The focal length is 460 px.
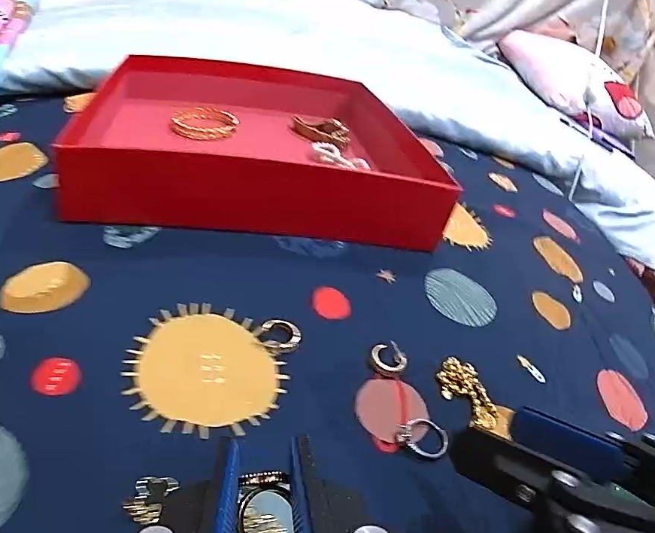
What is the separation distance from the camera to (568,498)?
10.7 cm

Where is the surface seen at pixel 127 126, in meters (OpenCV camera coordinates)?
(-0.167, -0.126, 0.361)

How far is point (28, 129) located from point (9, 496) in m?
0.34

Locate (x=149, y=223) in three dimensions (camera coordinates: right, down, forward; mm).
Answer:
(-101, -26, 252)

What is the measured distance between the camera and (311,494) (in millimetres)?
84

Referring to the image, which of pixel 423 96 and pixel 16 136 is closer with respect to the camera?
pixel 16 136

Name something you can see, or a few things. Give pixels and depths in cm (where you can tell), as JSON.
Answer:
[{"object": "pale blue quilt", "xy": [263, 28]}, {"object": "navy bedspread", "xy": [112, 322], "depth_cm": 19.2}, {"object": "oval ring", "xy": [263, 522]}, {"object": "shallow red tray", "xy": [256, 195], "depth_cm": 25.5}, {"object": "gold bangle", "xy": [204, 123]}]

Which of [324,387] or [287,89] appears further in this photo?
[287,89]

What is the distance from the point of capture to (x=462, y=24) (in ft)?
3.84

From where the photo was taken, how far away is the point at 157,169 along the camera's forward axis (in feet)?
0.76

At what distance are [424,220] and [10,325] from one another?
0.24 meters

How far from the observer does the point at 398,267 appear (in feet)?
0.93

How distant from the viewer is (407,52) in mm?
884

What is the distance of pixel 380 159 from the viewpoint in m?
0.40

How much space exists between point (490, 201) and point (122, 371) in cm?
36.3

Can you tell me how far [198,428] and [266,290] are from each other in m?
0.09

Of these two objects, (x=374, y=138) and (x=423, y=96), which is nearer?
(x=374, y=138)

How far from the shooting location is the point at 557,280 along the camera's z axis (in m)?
0.34
